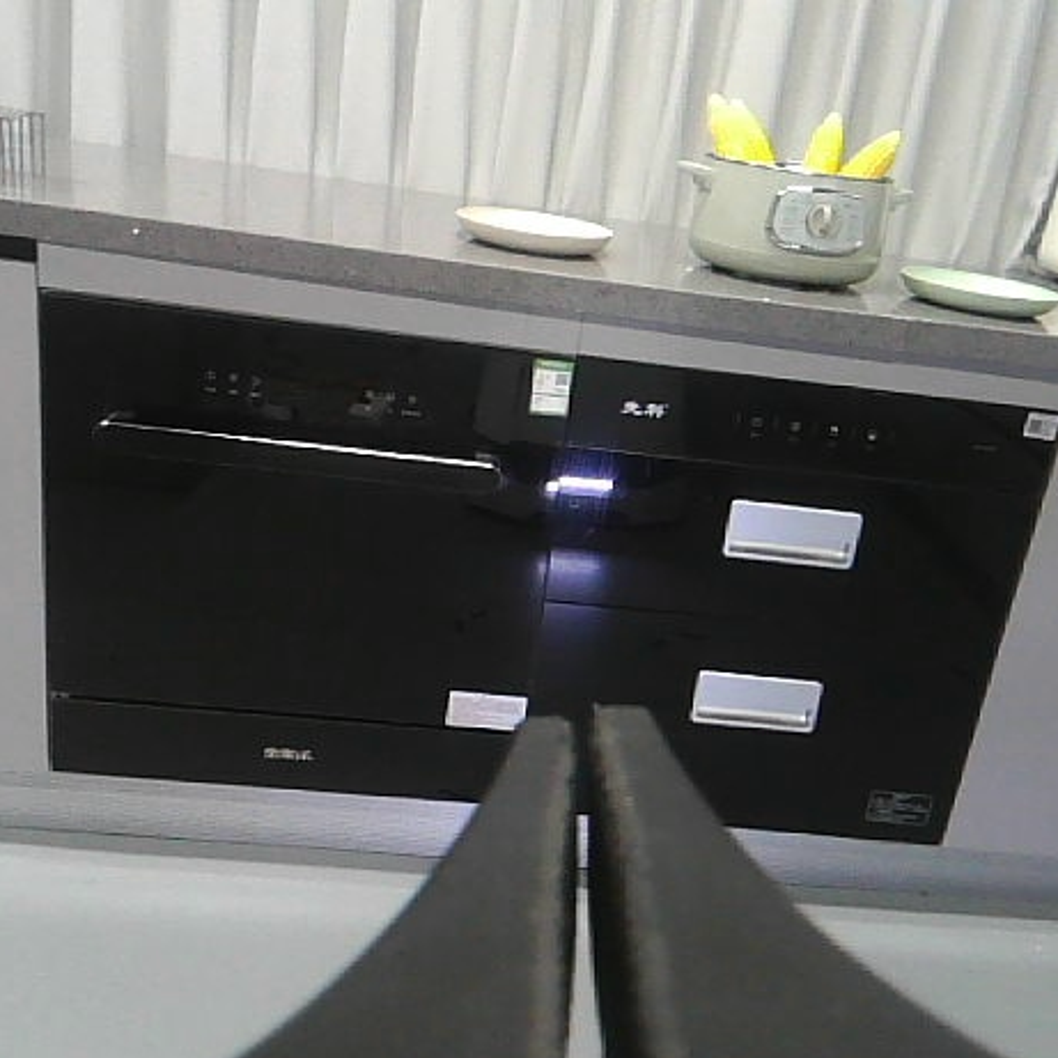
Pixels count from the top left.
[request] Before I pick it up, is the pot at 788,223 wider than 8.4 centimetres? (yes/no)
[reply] yes
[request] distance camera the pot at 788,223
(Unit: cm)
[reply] 134.6 centimetres
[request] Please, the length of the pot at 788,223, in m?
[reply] 0.229 metres
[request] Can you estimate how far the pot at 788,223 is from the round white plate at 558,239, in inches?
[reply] 10.7 inches
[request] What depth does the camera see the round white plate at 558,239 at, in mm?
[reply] 1348 millimetres
